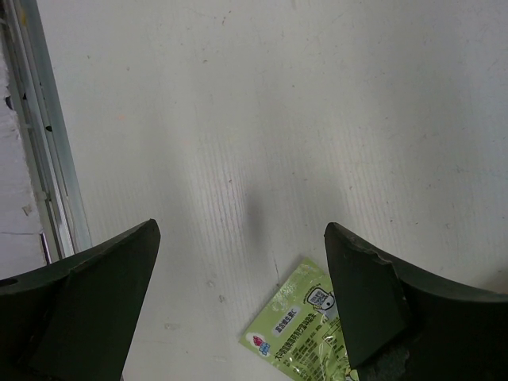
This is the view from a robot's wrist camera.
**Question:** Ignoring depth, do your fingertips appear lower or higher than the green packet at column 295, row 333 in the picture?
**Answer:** Higher

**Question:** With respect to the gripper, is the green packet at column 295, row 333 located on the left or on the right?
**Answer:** Right

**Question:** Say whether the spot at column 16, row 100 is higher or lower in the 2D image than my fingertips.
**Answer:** Higher

